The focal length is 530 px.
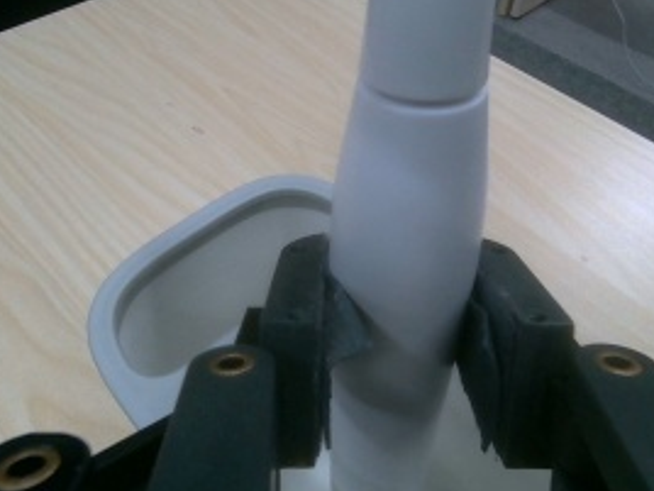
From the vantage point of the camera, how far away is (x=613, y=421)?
0.189 feet

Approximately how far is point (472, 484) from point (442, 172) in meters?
0.154

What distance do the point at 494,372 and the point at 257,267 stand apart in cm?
9.5

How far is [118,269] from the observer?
132 millimetres

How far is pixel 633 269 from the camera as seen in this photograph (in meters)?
0.267

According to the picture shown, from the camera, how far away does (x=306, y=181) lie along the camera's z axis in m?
0.150

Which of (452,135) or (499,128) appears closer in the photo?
(452,135)

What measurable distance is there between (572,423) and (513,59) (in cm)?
140.3

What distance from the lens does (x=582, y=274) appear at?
0.868 ft

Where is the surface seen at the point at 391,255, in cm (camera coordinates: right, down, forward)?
(1.0, 0.2, 8.3)

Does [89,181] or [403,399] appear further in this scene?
[89,181]

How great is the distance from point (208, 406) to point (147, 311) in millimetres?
81

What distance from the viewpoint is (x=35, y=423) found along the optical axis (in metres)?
0.223

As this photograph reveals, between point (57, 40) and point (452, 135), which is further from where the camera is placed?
point (57, 40)

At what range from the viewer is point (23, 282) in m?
0.263

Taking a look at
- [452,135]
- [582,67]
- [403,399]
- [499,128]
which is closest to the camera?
[452,135]

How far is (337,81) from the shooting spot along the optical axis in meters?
0.358

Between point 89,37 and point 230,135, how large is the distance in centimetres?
15.6

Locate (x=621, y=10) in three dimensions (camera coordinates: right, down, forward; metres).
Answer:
(0.812, -0.647, 1.424)

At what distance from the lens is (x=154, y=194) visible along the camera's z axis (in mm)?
297

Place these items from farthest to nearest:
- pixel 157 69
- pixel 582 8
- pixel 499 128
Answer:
1. pixel 582 8
2. pixel 157 69
3. pixel 499 128

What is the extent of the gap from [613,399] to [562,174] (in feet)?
0.893

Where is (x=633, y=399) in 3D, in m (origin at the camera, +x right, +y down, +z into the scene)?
(0.036, 0.018, 0.061)
